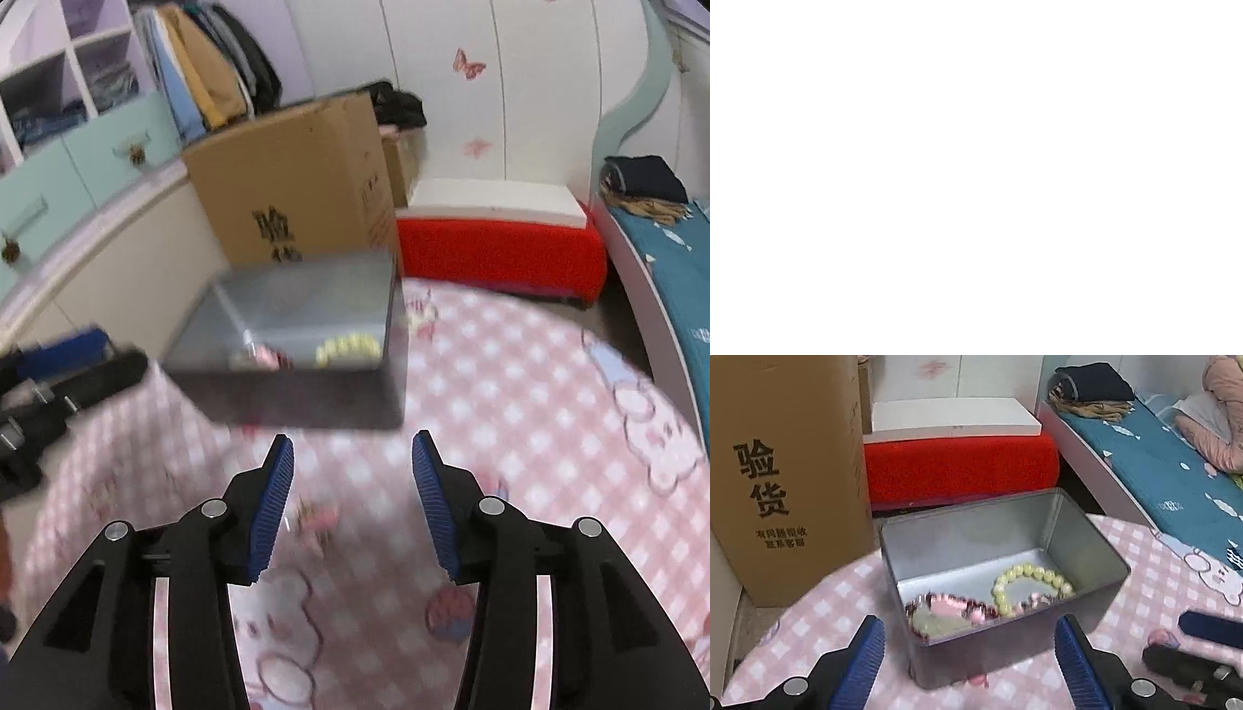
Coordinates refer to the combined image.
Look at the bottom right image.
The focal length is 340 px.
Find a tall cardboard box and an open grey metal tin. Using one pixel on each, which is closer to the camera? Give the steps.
Tall cardboard box: pixel (768, 454), depth ~ 66.4 cm
Open grey metal tin: pixel (1085, 547), depth ~ 24.5 cm
Depths: 24.5 < 66.4
Closer: open grey metal tin
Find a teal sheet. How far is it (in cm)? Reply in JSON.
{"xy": [1217, 498], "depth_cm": 97.9}
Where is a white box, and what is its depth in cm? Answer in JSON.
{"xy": [952, 418], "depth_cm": 125.6}
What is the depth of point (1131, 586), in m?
0.28
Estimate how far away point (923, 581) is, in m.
0.27
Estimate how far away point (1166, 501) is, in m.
0.92
